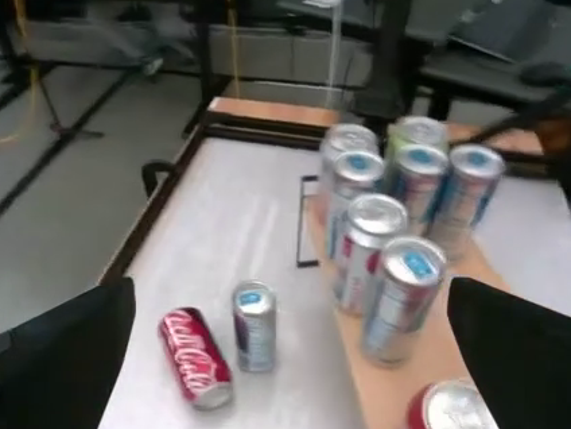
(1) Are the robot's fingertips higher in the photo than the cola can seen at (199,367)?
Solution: yes
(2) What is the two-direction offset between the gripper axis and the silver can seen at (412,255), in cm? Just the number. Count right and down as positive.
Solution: [+12.3, +9.3]
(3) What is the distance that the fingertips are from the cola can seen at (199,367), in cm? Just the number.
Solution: 44.1
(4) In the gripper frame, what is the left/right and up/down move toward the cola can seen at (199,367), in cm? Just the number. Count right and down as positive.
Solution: [-6.8, +28.6]
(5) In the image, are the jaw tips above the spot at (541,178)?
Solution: no
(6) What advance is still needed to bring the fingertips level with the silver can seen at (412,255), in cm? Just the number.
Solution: 22.5
